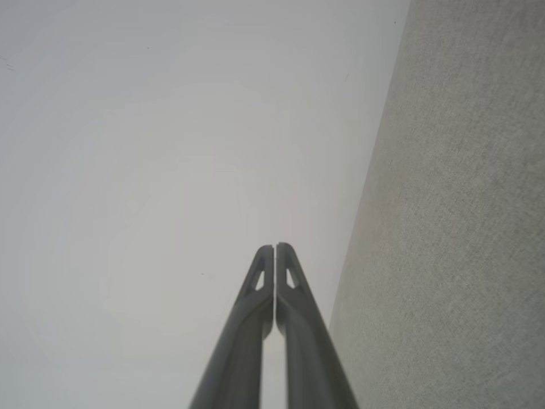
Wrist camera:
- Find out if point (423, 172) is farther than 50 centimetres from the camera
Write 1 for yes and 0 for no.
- 0
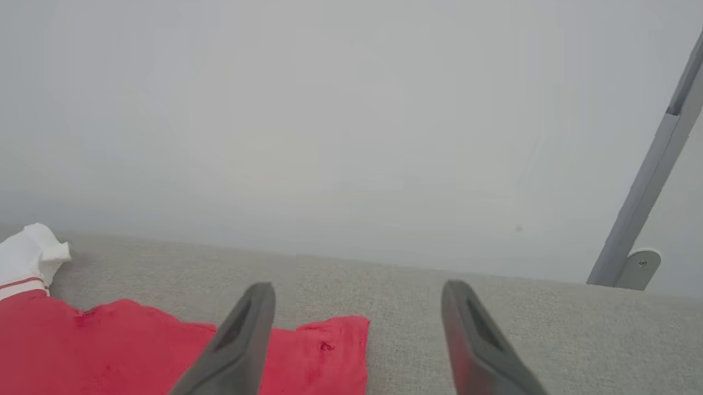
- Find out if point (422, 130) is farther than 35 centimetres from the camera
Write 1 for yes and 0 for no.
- 1
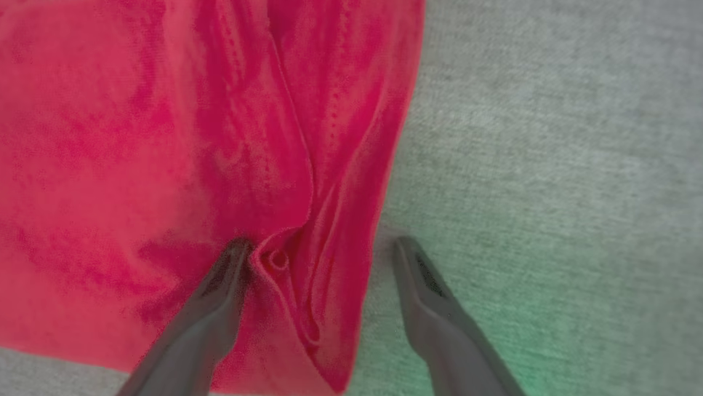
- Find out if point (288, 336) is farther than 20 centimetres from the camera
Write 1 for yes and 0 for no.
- 0
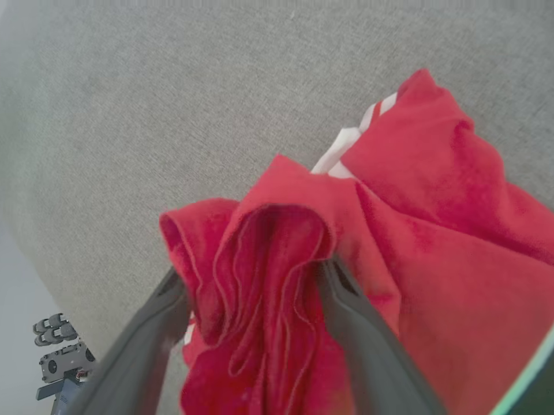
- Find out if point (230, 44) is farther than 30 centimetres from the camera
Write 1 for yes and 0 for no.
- 0
